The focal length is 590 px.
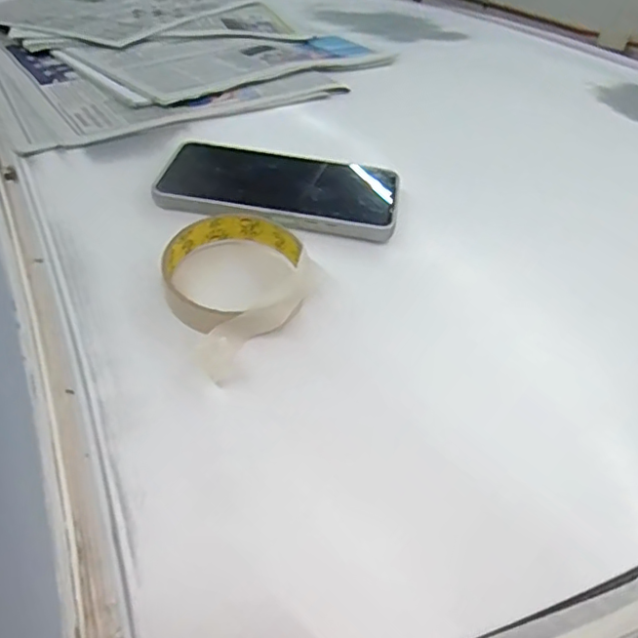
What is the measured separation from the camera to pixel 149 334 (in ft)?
1.026

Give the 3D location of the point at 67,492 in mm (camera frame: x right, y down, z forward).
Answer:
(-113, 78, 263)

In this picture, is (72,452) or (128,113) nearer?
(72,452)

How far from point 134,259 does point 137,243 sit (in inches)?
0.64

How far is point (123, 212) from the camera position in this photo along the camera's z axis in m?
0.387

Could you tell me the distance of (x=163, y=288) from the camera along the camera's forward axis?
1.076 ft

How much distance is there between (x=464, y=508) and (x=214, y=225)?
25.8cm

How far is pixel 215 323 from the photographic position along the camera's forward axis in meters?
0.311

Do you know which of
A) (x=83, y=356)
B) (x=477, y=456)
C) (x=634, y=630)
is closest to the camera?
(x=634, y=630)

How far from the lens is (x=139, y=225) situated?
37.7 cm

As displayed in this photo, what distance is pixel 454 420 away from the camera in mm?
445

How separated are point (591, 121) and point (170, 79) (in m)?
0.456

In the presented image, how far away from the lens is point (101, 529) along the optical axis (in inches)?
10.07

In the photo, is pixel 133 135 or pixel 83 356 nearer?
pixel 83 356

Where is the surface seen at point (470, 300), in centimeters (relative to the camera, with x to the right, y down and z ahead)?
(12.6, -1.5, 48.7)

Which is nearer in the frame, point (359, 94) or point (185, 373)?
point (185, 373)

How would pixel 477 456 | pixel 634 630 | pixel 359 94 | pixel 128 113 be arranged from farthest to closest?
pixel 359 94, pixel 128 113, pixel 477 456, pixel 634 630

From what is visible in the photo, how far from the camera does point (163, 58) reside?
1.875ft

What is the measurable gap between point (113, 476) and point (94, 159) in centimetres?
26.9

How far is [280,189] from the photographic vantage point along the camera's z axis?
0.410 metres

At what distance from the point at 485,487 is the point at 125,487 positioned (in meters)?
0.269

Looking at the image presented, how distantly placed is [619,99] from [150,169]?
1.853 feet

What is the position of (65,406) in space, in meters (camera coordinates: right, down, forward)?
(-0.128, 0.044, 0.296)
